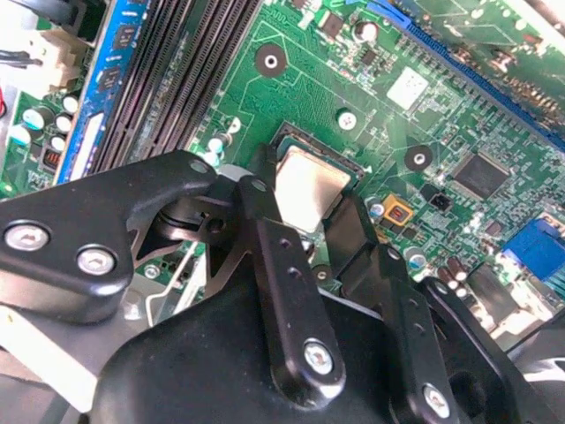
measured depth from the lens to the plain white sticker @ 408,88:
13.8 cm.
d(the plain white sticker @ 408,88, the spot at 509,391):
10.7 cm.
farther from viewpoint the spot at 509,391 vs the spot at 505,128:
The spot at 505,128.
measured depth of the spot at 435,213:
16.5 cm.
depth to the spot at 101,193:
8.0 cm.
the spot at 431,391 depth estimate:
7.1 cm.
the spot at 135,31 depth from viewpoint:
11.9 cm.
